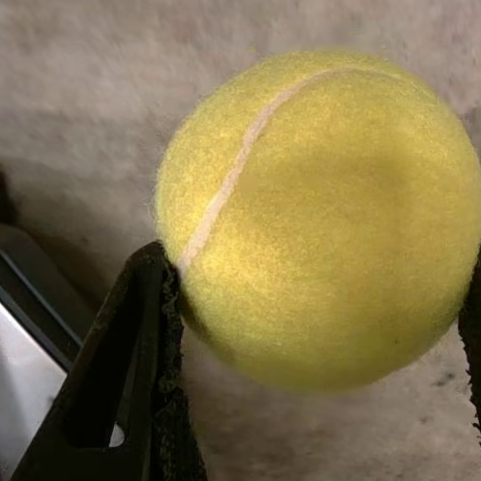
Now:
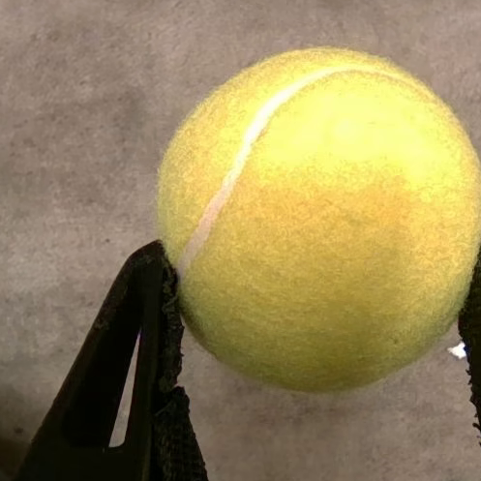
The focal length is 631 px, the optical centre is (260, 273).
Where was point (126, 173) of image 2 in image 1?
[225, 21]
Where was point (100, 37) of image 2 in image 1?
out of view
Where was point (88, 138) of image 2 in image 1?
out of view
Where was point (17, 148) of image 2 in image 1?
out of view
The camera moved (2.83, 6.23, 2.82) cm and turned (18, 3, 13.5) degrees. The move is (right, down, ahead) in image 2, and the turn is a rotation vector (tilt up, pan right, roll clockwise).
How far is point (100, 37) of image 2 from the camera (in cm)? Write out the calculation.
Same point in image 1: out of view, so can't triangulate
Depth by eye: about 55.1 cm
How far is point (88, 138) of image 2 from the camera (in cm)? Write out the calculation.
Same point in image 1: out of view, so can't triangulate
Depth by eye: about 55.3 cm
